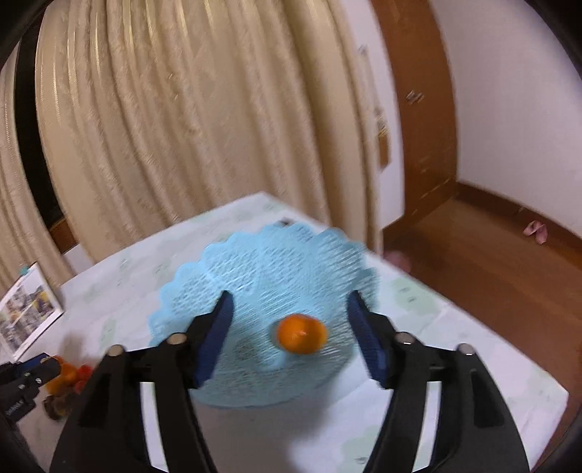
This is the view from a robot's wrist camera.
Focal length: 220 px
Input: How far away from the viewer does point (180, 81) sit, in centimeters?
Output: ~46.0cm
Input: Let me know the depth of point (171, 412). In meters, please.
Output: ~0.040m
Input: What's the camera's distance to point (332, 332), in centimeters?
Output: ~18.4cm
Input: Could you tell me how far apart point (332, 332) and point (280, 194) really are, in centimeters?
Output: ~66.9cm
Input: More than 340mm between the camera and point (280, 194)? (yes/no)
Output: yes
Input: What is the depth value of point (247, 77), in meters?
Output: ~0.573m
